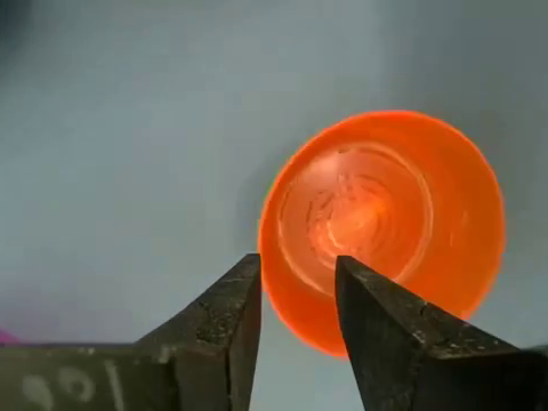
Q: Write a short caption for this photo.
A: A robot gripper reaches toward a round orange container on a grey surface.
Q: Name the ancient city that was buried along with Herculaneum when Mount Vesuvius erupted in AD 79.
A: Pompeii
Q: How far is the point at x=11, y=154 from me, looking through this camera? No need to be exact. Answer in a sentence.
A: The estimated depth of the point at x=11, y=154 from the camera is 18 cm.
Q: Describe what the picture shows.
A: Two dark gripper fingers are in front of a bright orange, round, open container that sits on a plain grey surface, with a bit of something pink at the left edge.
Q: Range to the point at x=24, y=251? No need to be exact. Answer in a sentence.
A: In this image, the depth of the point at x=24, y=251 is roughly 18 cm.
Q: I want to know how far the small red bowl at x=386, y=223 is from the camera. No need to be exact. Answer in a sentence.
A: Measured from the camera, the small red bowl at x=386, y=223 is 19 cm away.
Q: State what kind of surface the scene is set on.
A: It is a plain, smooth-looking grey surface.
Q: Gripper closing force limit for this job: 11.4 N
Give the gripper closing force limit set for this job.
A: 11.4 N
